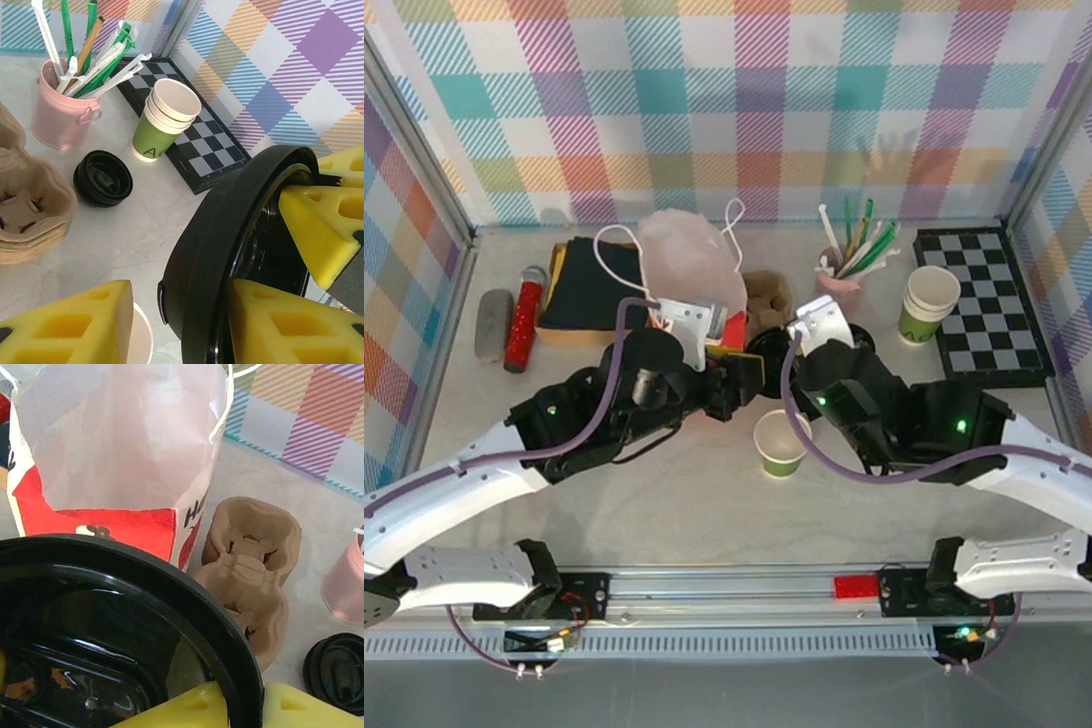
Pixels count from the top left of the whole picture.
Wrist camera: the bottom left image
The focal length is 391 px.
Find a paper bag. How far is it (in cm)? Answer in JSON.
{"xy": [115, 429], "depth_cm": 43.6}
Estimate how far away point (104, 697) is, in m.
0.106
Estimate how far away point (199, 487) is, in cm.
25.1
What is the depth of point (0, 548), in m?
0.079
